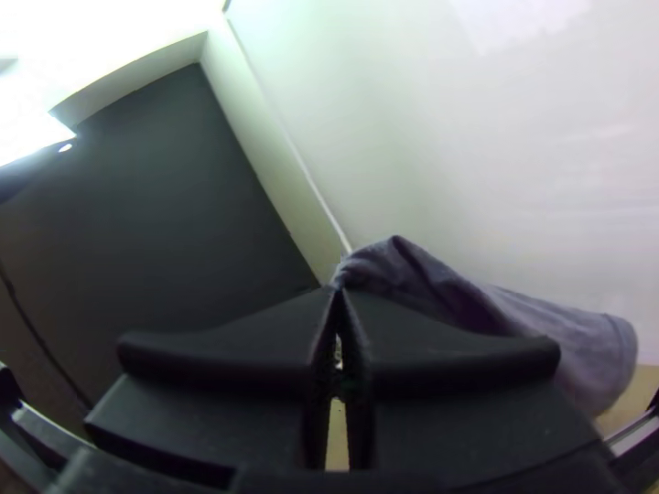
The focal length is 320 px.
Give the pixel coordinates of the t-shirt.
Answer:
(574, 338)

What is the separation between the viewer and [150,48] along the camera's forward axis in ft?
3.193

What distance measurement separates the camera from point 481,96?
1.561ft

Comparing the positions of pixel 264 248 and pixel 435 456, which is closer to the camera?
pixel 435 456

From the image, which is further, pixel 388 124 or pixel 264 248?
pixel 264 248

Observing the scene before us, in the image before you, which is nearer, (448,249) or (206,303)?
(448,249)

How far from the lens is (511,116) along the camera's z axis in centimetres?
45.4

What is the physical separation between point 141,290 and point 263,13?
136.0cm

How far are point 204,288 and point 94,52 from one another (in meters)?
1.262

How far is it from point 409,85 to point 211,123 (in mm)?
1246

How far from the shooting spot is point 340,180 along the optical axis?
1.022m

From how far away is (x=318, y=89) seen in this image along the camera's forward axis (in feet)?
2.698

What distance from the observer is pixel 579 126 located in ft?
1.179

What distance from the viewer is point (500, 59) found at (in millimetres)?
401

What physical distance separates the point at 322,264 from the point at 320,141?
806mm

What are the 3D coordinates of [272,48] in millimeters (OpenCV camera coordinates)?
(-193, -632, 857)

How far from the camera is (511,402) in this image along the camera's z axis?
0.119 feet

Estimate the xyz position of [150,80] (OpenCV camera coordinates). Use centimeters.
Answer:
(-93.3, -81.9, 124.9)
